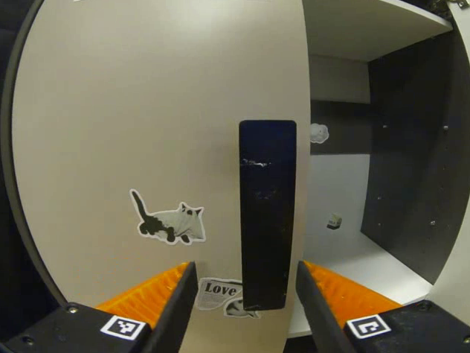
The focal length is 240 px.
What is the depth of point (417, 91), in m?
0.304
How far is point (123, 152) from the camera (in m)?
0.153
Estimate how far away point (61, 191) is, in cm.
15.6
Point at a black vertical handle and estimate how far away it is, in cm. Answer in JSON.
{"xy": [268, 136], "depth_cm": 11.7}
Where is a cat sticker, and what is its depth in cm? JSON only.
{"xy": [172, 226], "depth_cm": 16.5}
